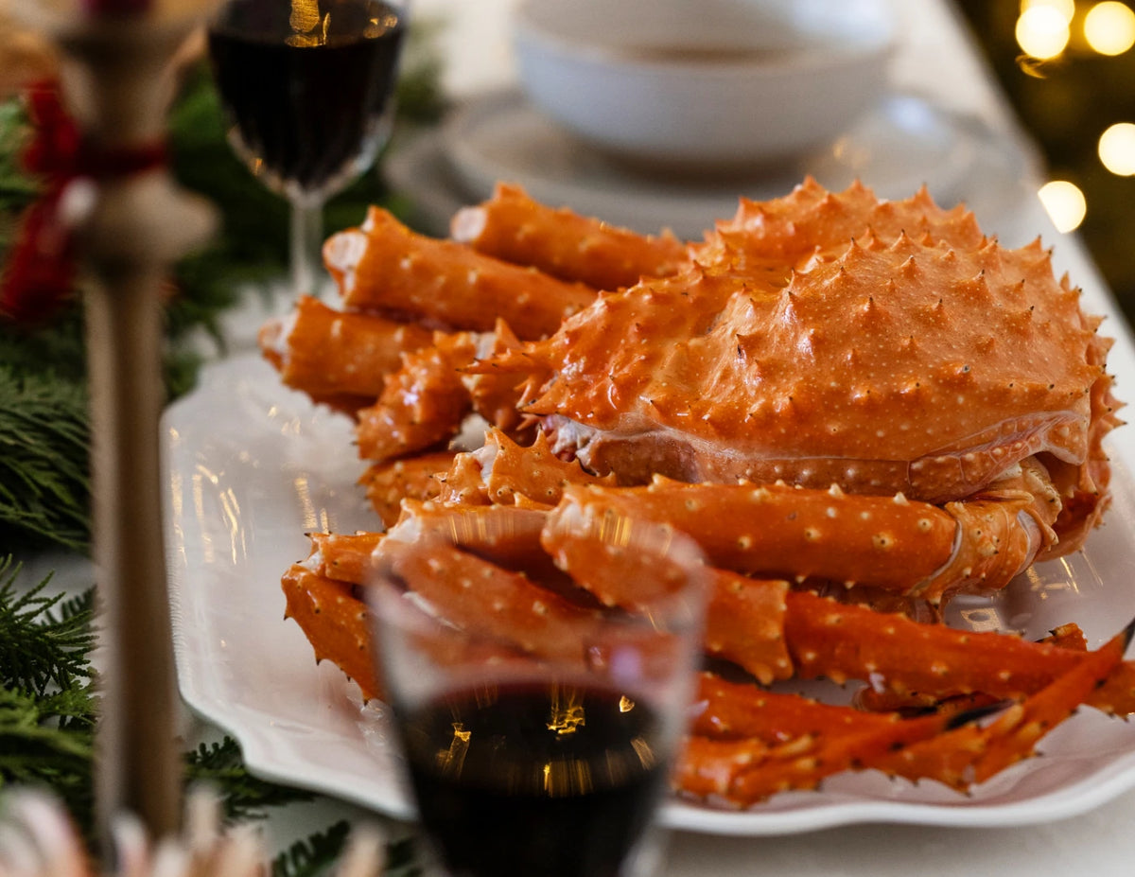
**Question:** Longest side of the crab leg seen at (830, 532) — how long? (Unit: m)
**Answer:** About 0.125 meters.

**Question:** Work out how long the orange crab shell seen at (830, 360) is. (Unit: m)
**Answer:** About 0.159 meters.

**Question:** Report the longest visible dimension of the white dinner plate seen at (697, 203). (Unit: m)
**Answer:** About 0.299 meters.

